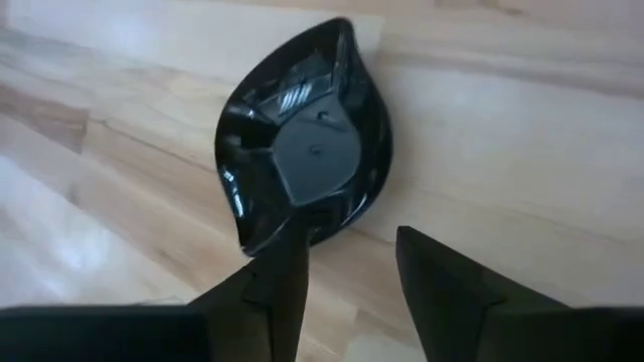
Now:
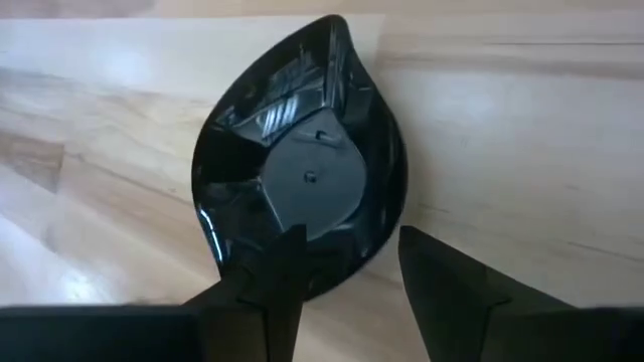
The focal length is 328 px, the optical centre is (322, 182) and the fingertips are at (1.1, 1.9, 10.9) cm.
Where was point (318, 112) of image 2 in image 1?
[326, 95]
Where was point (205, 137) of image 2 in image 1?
[227, 112]
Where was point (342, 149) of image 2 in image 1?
[341, 128]
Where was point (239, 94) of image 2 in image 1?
[260, 77]
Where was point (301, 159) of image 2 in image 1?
[306, 135]
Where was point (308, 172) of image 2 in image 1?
[312, 146]
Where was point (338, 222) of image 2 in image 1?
[333, 189]
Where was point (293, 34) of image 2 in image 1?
[308, 31]
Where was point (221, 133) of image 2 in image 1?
[244, 109]
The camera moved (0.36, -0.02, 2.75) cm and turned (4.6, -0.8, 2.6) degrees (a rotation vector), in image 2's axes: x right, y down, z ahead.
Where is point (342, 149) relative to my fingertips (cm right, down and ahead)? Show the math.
Same point in image 1: (341, 128)
Lens distortion: small
Corrected for the turn = (341, 128) rotated by (-4.6, 0.8, -2.6) degrees = (344, 154)
Disparity in y = 154 − 149 = 5 px, too small to triangulate
Depth by eye ≈ 11.3 cm
Right of the camera = (x − centre x) × depth ÷ focal length = (342 − 322) × 11.3 ÷ 328 = 0.7 cm
Down from the camera = (y − centre y) × depth ÷ focal length = (149 − 182) × 11.3 ÷ 328 = -1.1 cm
From the fingertips = (right, down, depth) − fingertips = (0.7, -1.1, 11.3) − (1.1, 1.9, 10.9) = (-0.4, -3.0, 0.4) cm
Is that point where the fingertips would close? no
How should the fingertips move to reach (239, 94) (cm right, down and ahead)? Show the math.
Same point in image 1: (260, 77)
Lens distortion: small
Corrected for the turn = (260, 77) rotated by (-4.6, 0.8, -2.6) degrees = (262, 108)
Disparity in x = 262 − 239 = 23 px
Pixels from centre = 262 − 322 = -60 px
Depth = (focal length × move right − pixels from centre × move ahead) ÷ disparity = (328 × 0.36 − (-60) × 2.75) ÷ 23 = (118.08 − (-165)) ÷ 23 = 283.08 ÷ 23 = 12.3 cm
Right of the camera = (x − centre x) × depth ÷ focal length = (239 − 322) × 12.3 ÷ 328 = -3.1 cm
Down from the camera = (y − centre y) × depth ÷ focal length = (94 − 182) × 12.3 ÷ 328 = -3.3 cm
From the fingertips = (right, down, depth) − fingertips = (-3.1, -3.3, 12.3) − (1.1, 1.9, 10.9) = (-4.2, -5.2, 1.4) cm
Is that point where the fingertips would close? no
